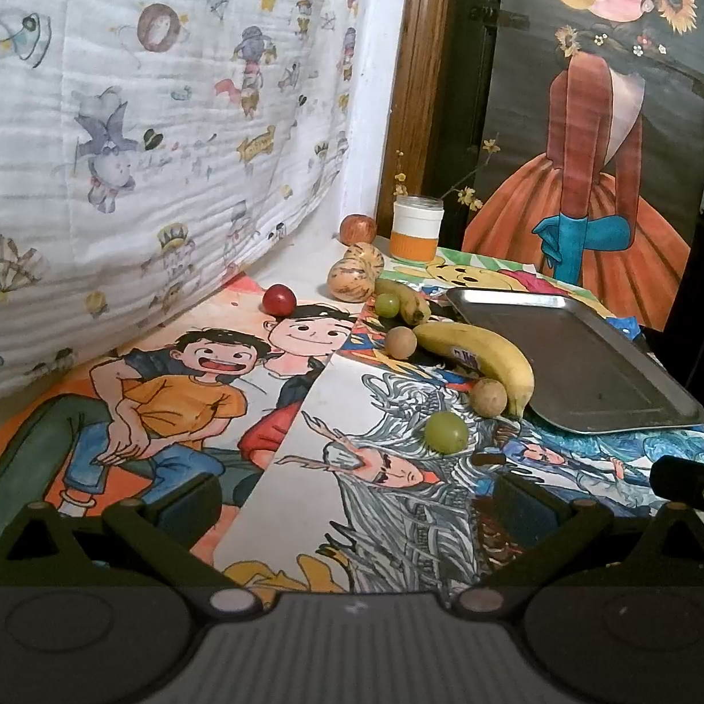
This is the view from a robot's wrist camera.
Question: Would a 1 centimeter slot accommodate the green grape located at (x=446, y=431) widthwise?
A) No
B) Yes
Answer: A

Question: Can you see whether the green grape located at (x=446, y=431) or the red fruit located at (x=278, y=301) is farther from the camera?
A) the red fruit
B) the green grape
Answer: A

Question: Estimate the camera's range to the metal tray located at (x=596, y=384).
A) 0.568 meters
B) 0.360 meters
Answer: B

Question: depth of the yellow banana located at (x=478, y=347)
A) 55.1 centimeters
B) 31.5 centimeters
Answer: B

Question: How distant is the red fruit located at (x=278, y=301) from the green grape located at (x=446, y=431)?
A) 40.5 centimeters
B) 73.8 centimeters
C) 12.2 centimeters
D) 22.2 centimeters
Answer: D

